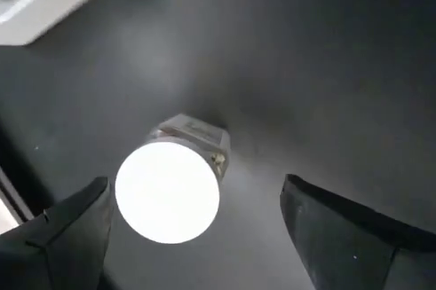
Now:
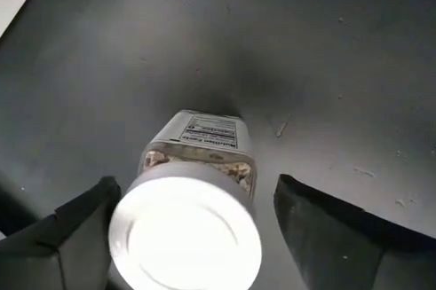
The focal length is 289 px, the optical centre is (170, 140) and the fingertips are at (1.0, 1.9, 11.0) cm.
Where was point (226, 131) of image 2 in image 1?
[214, 135]
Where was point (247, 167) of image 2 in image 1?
[223, 157]
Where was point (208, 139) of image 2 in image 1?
[202, 134]
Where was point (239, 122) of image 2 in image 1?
[225, 133]
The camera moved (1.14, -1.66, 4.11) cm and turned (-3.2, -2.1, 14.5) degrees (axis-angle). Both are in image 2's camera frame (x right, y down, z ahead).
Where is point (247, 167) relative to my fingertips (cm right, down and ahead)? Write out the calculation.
Match in image 1: (223, 157)
Lens distortion: small
With the camera's turn undone = (223, 157) rotated by (3.2, 2.1, -14.5) degrees = (234, 126)
Parallax in y = 126 - 167 = -41 px
Pixels from centre = 126 - 140 = -14 px
Depth = (focal length * move down - pixels from centre * move ahead) / parallax = (289 * (-1.66) - (-14) * 4.11) / (-41) = (-479.74 - (-57.54)) / (-41) = -422.2 / (-41) = 10.3 cm
Right of the camera = (x - centre x) * depth / focal length = (247 - 170) * 10.3 / 289 = 2.7 cm
Down from the camera = (y - centre y) * depth / focal length = (167 - 140) * 10.3 / 289 = 1.0 cm
From the fingertips = (right, down, depth) - fingertips = (2.7, 1.0, 10.3) - (1.0, 1.9, 11.0) = (1.7, -0.9, -0.7) cm
Would the fingertips close on that exact spot? maybe
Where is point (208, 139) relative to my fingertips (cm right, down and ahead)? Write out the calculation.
Match in image 1: (202, 134)
Lens distortion: small
With the camera's turn undone = (202, 134) rotated by (3.2, 2.1, -14.5) degrees = (208, 109)
Parallax in y = 109 - 139 = -30 px
Pixels from centre = 109 - 140 = -31 px
Depth = (focal length * move down - pixels from centre * move ahead) / parallax = (289 * (-1.66) - (-31) * 4.11) / (-30) = (-479.74 - (-127.41)) / (-30) = -352.33 / (-30) = 11.7 cm
Right of the camera = (x - centre x) * depth / focal length = (208 - 170) * 11.7 / 289 = 1.5 cm
Down from the camera = (y - centre y) * depth / focal length = (139 - 140) * 11.7 / 289 = 0.0 cm
From the fingertips = (right, down, depth) - fingertips = (1.5, 0.0, 11.7) - (1.0, 1.9, 11.0) = (0.5, -1.9, 0.7) cm
Would the fingertips close on that exact spot? maybe
